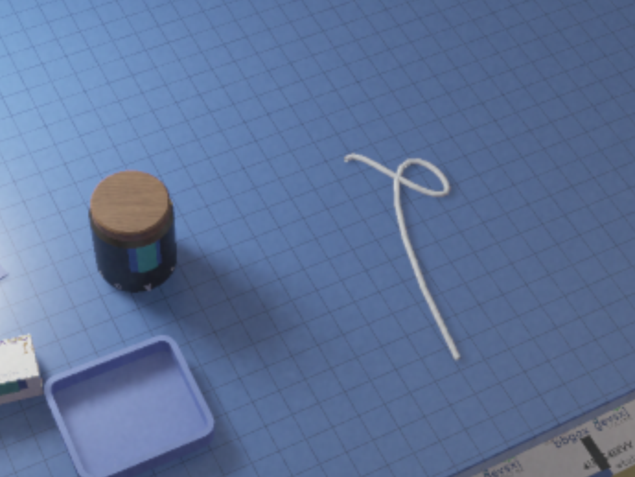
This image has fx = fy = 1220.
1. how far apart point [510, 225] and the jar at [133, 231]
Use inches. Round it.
16 inches.
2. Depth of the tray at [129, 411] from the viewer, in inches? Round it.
45 inches.
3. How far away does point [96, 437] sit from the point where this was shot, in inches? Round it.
44 inches.
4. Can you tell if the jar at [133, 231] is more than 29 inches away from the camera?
Yes.
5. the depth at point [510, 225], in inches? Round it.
51 inches.
